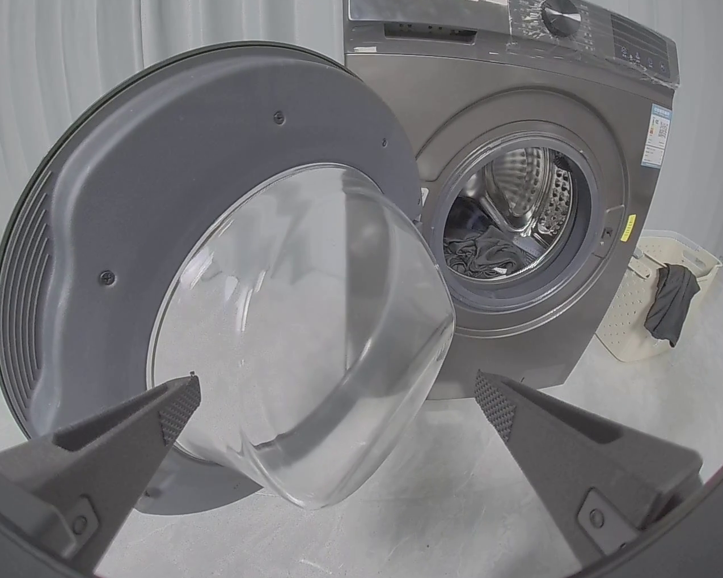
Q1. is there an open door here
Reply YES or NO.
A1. YES.

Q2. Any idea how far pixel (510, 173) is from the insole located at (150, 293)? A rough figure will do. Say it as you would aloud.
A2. Not found.

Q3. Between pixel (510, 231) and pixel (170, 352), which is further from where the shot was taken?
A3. Pixel (510, 231).

